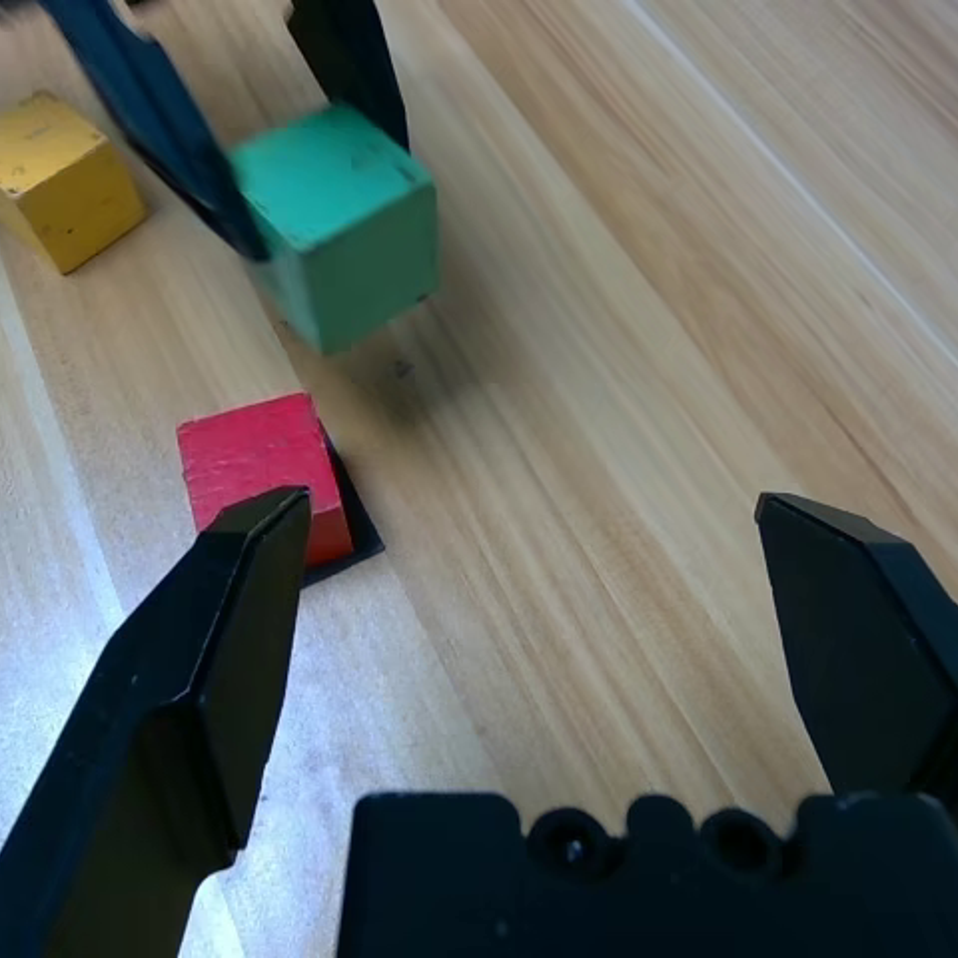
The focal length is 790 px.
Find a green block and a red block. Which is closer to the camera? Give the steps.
Green block: at (340, 198), depth ≈ 18.3 cm
Red block: at (242, 454), depth ≈ 21.8 cm
Depths: 18.3 < 21.8
Closer to the camera: green block
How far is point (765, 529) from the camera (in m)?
0.13
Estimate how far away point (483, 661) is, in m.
0.24
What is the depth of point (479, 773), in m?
0.23
